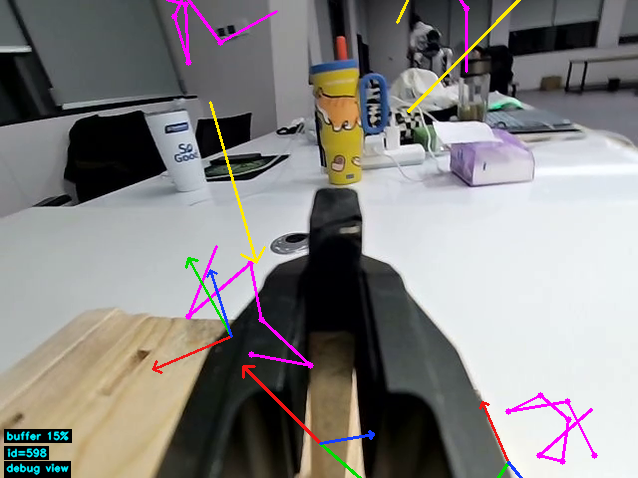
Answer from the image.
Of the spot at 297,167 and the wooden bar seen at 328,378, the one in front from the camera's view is the wooden bar seen at 328,378.
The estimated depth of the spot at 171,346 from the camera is 18.9 centimeters.
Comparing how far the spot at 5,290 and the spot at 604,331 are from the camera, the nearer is the spot at 604,331.
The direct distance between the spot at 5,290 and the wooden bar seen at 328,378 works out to 40.2 centimeters.
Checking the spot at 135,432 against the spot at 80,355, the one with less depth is the spot at 135,432.
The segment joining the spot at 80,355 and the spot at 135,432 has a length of 8.4 centimeters.
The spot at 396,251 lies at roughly 31.9 centimeters from the camera.
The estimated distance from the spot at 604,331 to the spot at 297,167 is 63.6 centimeters.
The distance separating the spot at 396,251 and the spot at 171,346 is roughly 22.3 centimeters.
